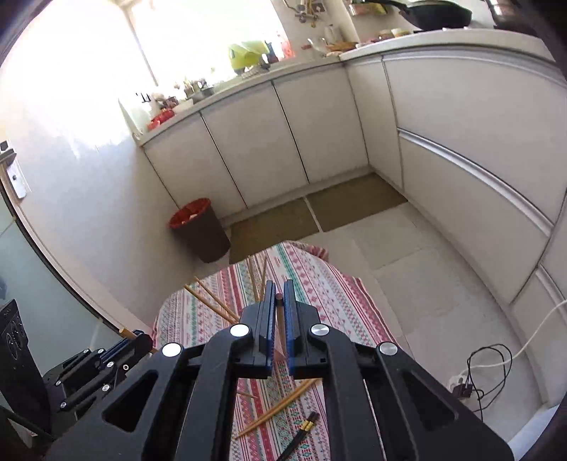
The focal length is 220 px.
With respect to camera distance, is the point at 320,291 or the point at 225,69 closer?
the point at 320,291

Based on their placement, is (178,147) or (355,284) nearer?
(355,284)

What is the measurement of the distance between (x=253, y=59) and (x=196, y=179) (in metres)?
0.857

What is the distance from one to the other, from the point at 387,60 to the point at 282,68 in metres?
0.531

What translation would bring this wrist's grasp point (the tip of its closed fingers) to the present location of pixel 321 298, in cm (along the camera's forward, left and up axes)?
(35.2, -9.4, -11.1)

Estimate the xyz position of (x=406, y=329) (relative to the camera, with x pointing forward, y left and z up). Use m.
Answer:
(0.555, -0.399, -0.300)

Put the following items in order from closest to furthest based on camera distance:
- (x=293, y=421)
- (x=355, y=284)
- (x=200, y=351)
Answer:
(x=200, y=351) → (x=293, y=421) → (x=355, y=284)

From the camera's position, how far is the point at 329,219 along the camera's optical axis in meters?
1.106

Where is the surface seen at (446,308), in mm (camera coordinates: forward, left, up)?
(533, -549, -245)

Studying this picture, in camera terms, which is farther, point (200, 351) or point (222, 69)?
point (222, 69)

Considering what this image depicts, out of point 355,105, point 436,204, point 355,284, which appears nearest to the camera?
point 355,284

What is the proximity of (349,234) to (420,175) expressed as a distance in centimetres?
42.3

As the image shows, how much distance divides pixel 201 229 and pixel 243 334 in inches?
41.33

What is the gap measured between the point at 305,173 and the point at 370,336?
1028 mm

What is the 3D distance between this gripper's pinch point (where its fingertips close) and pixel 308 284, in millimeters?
413

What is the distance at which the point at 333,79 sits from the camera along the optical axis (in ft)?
2.975

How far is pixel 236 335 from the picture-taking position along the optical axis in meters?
0.074

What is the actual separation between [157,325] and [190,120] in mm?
963

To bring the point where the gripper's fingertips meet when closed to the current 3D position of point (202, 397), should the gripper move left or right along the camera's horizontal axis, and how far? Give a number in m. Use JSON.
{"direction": "left", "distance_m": 0.022}

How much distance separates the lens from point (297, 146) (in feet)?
3.688

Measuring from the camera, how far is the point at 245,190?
1252 millimetres

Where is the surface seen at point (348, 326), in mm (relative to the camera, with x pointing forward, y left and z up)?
(402, -139, -188)

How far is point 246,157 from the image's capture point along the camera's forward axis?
113.0 cm

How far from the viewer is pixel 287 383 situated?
0.350 meters

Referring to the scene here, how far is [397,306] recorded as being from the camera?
628 mm

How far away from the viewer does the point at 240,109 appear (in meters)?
0.967

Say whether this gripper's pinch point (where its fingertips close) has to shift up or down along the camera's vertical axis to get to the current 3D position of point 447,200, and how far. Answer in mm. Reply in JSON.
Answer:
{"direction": "up", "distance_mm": 155}
